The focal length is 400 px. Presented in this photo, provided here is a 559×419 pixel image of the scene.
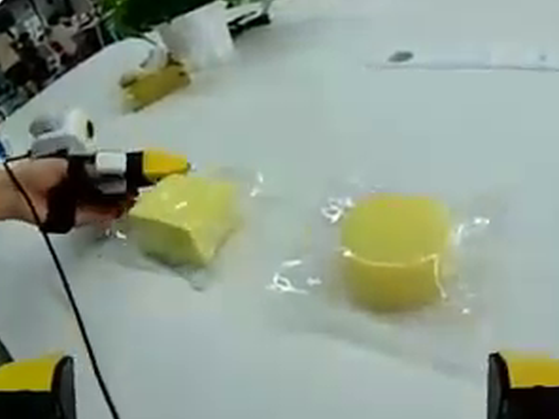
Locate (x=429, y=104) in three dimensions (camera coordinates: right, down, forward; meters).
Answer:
(0.173, -0.119, 0.424)

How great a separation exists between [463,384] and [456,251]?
0.10m

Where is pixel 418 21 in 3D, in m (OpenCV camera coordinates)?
(0.257, -0.344, 0.645)

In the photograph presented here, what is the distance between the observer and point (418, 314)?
0.24 meters

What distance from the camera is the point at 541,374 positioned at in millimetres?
78

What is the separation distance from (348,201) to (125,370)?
9.41 inches

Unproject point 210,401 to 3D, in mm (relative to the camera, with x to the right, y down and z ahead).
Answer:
(-46, 130, 245)

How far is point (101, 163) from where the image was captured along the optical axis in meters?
0.39

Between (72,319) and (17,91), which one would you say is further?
(17,91)

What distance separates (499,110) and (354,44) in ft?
1.12

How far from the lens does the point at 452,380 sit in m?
0.20

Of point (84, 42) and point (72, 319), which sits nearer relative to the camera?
point (72, 319)

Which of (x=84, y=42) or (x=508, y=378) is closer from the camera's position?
(x=508, y=378)

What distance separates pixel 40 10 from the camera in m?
4.50

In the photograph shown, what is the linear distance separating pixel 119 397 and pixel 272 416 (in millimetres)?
126

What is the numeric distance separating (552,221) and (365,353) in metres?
0.17

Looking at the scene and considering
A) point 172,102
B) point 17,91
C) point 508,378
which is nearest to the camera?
point 508,378

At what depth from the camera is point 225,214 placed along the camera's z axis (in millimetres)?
349

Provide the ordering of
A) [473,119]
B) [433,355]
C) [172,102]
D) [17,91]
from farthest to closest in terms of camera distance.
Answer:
1. [17,91]
2. [172,102]
3. [473,119]
4. [433,355]

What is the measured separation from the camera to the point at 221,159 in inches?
19.00

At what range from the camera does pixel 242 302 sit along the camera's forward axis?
304 millimetres

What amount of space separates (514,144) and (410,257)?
19.3cm

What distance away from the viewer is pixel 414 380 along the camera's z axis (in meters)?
0.21
